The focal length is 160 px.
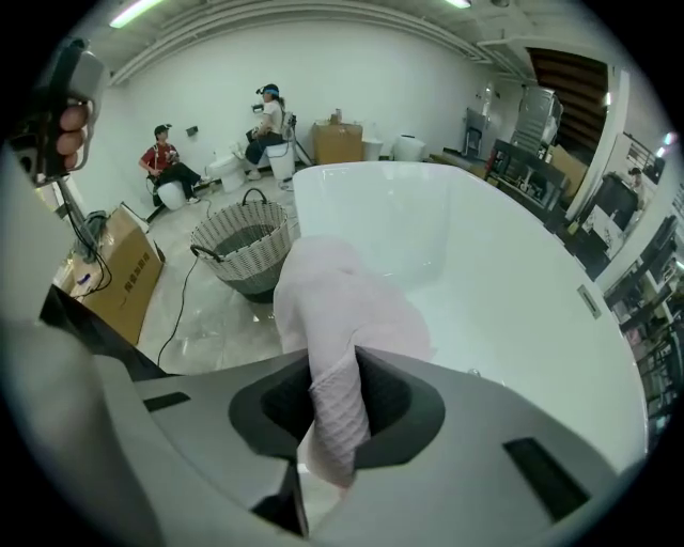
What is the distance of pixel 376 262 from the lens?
666mm

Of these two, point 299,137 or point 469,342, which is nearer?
point 469,342

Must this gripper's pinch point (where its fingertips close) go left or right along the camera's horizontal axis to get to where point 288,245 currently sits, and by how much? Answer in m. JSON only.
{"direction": "left", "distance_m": 0.205}

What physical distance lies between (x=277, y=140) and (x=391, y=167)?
2034mm

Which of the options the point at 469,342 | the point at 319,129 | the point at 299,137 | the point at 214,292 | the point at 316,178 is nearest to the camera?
the point at 316,178

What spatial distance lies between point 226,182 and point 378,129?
2.62m

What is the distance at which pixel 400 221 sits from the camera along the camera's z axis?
620mm

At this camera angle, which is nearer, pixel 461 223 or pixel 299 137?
pixel 461 223

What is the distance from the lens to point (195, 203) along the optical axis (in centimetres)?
182.9

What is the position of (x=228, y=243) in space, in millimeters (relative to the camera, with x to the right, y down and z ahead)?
(-577, -137, 726)

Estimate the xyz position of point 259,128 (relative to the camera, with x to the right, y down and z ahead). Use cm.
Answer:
(-105.3, -182.2, 155.7)

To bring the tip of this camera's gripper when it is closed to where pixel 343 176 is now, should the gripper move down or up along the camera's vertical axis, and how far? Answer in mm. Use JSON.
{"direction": "up", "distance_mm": 366}

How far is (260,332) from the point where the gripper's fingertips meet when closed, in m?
0.75

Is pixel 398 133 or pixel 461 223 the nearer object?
pixel 461 223

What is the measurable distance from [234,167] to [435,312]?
9.004 ft

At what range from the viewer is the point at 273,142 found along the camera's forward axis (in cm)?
170.3

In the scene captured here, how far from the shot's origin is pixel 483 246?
52.6 centimetres

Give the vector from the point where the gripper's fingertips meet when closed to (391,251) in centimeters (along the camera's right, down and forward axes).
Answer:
(22.2, -13.1, 56.1)

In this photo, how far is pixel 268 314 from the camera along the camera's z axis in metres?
0.76

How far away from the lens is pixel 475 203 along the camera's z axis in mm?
513

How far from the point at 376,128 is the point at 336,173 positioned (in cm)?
283.2

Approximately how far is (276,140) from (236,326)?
223.5cm

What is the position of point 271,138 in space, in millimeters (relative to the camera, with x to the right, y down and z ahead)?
(-893, -1708, 1664)

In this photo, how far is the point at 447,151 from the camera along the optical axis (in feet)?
8.82

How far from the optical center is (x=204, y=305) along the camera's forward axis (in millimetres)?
784

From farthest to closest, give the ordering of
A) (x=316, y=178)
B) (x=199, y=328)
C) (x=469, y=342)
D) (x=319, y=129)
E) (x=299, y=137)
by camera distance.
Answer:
(x=299, y=137) > (x=319, y=129) > (x=199, y=328) > (x=469, y=342) > (x=316, y=178)

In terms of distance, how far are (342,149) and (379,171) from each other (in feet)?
5.87
